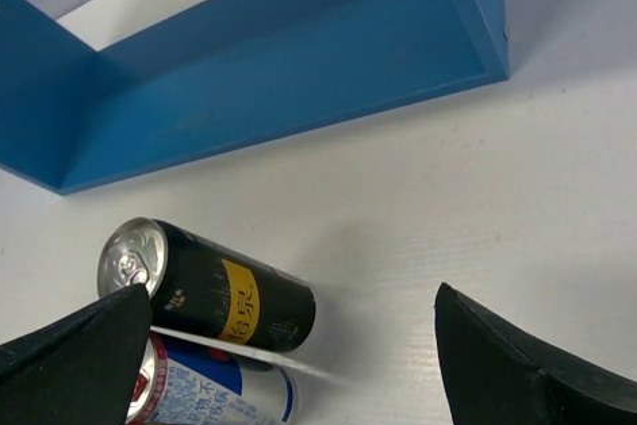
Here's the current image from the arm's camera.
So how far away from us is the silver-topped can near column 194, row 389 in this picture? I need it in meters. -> Roughly 0.286 m from the viewpoint.
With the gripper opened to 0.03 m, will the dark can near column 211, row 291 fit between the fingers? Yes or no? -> No.
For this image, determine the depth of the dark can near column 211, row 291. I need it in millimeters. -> 290 mm from the camera.
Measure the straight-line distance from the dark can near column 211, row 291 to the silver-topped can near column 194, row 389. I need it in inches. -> Straight line: 2.1 in.
